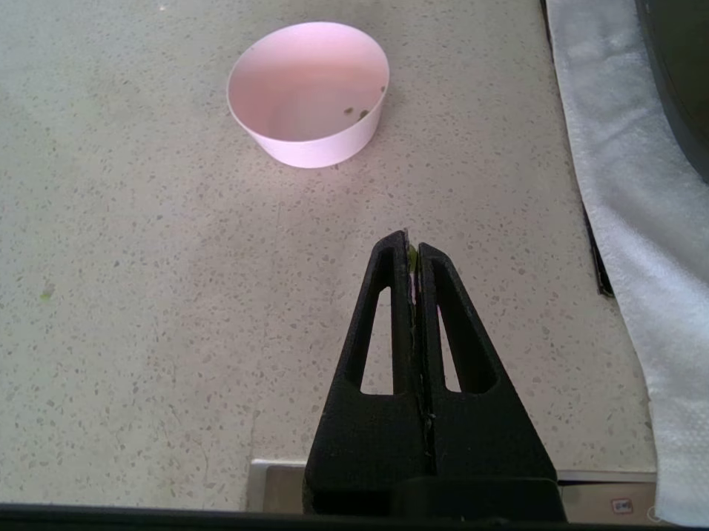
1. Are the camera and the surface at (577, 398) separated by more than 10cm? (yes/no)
Yes
